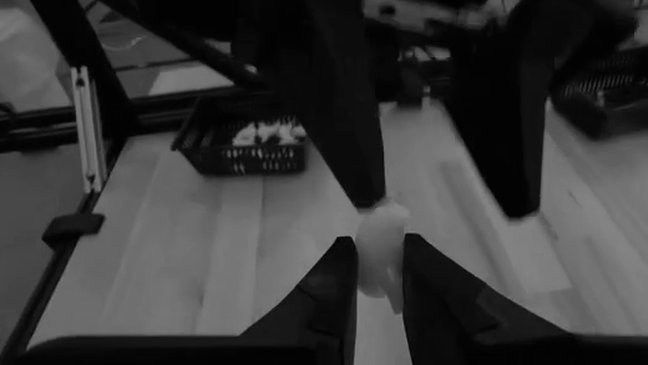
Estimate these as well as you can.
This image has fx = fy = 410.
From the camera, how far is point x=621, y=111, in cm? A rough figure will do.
around 42 centimeters
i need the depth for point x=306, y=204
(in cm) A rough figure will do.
around 44 centimeters
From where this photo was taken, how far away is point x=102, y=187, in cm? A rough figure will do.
around 49 centimeters
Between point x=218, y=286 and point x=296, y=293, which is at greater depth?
point x=218, y=286
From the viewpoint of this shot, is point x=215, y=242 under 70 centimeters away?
yes
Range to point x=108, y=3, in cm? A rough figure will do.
around 45 centimeters
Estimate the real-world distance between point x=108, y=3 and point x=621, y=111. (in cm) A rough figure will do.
around 57 centimeters
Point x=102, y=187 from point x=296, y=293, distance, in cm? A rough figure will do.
around 49 centimeters
